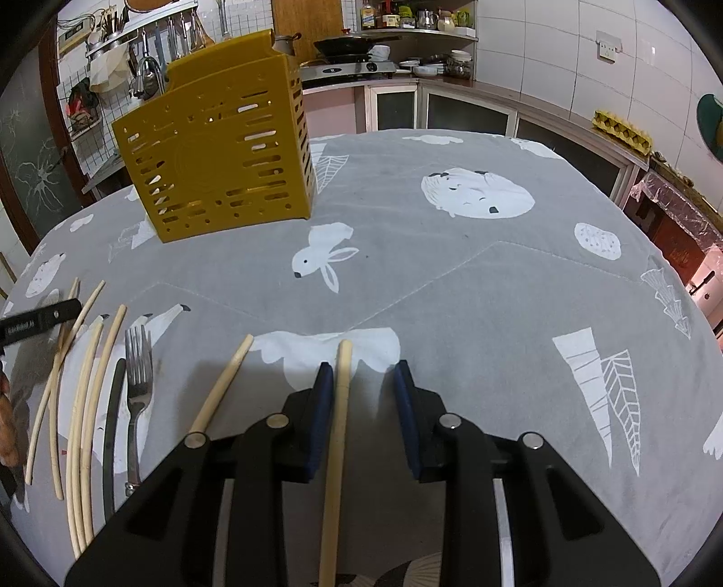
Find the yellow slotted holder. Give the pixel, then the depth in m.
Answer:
(217, 163), 0.168 m

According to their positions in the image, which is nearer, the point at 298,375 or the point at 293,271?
the point at 298,375

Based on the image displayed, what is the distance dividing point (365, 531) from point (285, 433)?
5.6 centimetres

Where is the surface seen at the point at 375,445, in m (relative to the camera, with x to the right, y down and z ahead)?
(0.005, 0.061, 0.103)

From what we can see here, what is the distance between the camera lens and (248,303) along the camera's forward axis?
0.155 meters

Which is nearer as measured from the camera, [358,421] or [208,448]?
[208,448]

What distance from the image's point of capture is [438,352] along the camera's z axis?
0.129 m

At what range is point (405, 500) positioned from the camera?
0.087 m

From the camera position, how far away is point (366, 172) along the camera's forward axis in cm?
25.3

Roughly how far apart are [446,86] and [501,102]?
0.298 metres

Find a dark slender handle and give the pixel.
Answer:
(113, 429)

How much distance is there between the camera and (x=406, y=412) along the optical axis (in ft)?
0.286

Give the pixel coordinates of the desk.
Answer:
(475, 294)

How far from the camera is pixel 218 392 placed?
116 millimetres

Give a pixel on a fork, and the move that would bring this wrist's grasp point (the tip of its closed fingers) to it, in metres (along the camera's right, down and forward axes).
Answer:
[138, 384], offset (-0.133, 0.015, -0.012)

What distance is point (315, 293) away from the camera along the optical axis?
158mm

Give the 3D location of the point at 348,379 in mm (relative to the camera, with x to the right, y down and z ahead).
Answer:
(-7, 38, 123)

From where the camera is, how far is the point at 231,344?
13.7cm

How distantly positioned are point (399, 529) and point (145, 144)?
280mm

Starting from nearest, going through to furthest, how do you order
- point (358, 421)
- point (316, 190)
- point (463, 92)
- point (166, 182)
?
point (358, 421)
point (166, 182)
point (316, 190)
point (463, 92)

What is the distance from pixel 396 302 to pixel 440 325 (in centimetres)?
2.7
